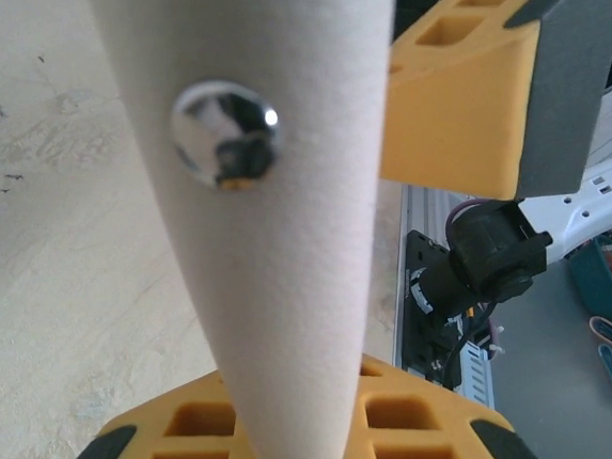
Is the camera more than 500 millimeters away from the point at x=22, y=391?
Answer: No
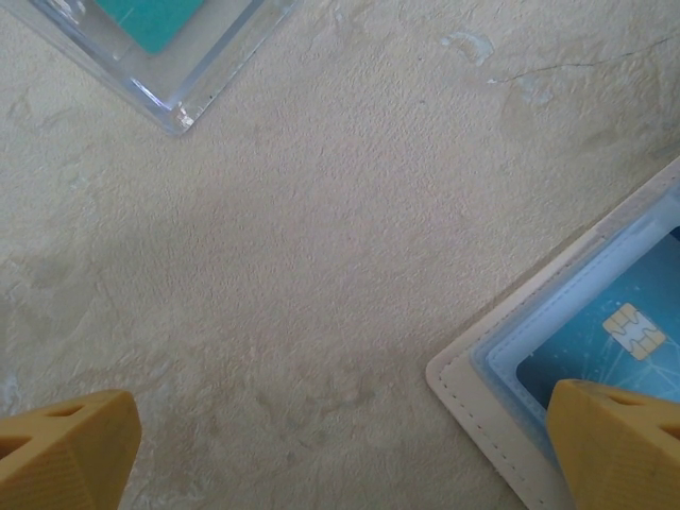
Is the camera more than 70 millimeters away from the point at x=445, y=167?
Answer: Yes
